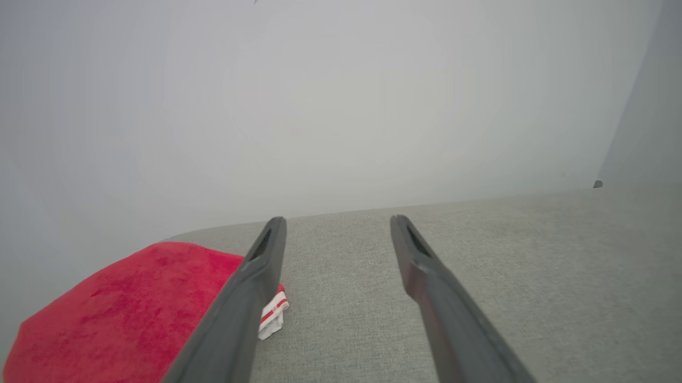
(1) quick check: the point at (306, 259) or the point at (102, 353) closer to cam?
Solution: the point at (102, 353)
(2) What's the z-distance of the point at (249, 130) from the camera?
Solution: 503 millimetres
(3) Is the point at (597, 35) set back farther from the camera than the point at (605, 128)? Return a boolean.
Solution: false
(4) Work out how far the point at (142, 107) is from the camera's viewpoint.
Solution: 465 millimetres
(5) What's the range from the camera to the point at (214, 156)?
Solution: 517 millimetres
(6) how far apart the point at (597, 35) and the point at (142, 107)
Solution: 892 millimetres
